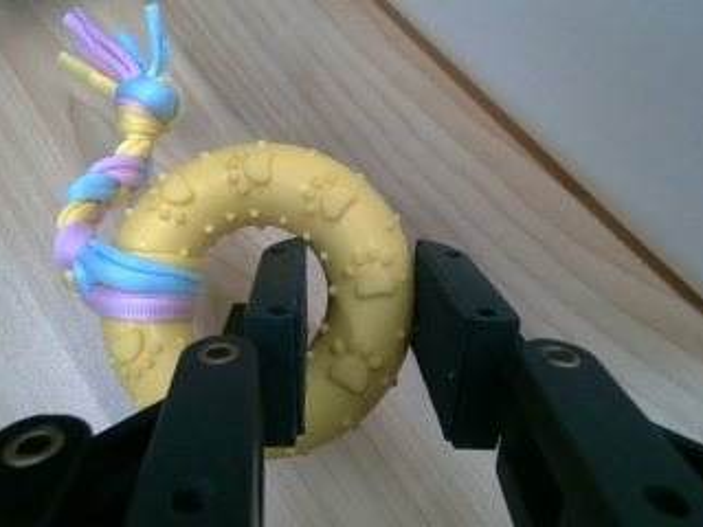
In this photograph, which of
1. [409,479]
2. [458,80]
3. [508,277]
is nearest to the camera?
[409,479]

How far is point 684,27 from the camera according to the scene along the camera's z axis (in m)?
0.110

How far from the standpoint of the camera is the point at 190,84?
0.176 m

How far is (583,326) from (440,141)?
0.077 metres

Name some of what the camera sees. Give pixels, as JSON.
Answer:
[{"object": "ring", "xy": [370, 277]}, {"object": "rope", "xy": [115, 178]}]

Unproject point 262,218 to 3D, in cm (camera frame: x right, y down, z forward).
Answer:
(-1.9, -0.9, 9.9)

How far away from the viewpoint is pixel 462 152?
172 mm

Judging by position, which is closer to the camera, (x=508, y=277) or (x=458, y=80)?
(x=508, y=277)

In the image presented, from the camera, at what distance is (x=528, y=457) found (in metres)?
0.070

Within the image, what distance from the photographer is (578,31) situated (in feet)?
0.424

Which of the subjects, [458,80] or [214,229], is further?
[458,80]

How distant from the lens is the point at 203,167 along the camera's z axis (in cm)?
9.7

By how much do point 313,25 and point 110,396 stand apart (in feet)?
0.505

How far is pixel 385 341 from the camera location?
0.310ft

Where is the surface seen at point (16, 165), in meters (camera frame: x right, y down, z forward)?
(-0.118, -0.035, 0.161)

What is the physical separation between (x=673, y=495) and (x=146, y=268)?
87mm

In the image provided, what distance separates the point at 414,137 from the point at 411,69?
0.031 metres

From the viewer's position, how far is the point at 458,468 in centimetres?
13.7
